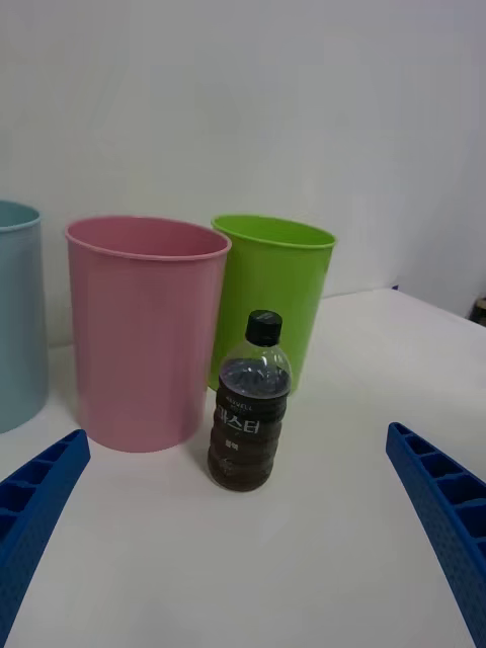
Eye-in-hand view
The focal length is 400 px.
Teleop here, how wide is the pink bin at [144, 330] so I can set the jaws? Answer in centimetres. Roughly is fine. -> 14
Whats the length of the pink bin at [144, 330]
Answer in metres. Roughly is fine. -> 0.27
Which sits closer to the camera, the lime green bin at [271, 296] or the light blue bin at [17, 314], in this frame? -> light blue bin
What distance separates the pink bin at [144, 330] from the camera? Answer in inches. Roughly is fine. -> 14
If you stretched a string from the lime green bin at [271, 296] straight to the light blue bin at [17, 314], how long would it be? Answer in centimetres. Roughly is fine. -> 27
